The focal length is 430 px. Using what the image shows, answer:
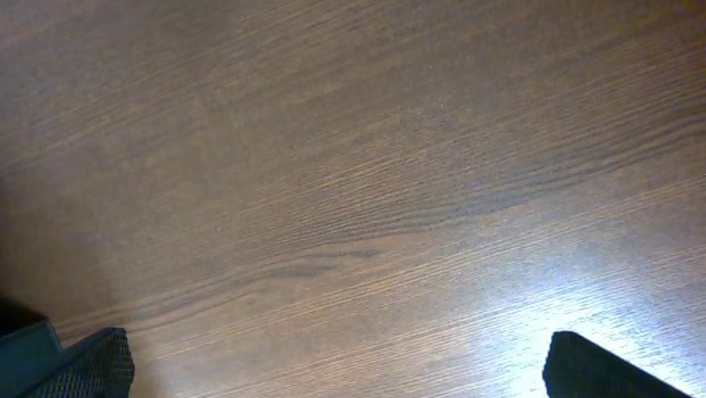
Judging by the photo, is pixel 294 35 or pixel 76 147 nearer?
pixel 294 35

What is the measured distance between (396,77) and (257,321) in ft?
0.757

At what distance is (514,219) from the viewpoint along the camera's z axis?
1.112 ft

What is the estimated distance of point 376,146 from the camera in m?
0.342

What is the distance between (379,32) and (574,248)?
226mm

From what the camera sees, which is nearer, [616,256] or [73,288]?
[616,256]

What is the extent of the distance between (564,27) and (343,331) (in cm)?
29.2

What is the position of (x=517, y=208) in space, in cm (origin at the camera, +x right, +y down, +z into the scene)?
(12.7, 0.8, 33.8)

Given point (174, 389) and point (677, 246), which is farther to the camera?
point (174, 389)

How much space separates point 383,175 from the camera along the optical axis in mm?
344

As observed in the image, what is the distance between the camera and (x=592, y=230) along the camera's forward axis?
33.5 centimetres

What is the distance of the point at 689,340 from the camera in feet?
1.104

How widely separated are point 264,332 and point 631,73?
1.153ft

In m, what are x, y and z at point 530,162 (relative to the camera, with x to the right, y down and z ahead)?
(0.136, -0.028, 0.334)

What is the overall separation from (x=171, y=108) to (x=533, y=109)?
11.42 inches

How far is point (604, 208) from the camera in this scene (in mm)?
333

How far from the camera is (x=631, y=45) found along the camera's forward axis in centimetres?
32.3

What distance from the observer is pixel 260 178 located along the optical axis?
35.2 cm

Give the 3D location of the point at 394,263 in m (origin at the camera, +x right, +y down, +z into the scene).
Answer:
(0.033, 0.052, 0.349)

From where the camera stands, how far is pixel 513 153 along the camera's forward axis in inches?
13.19

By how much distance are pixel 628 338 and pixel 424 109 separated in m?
0.239
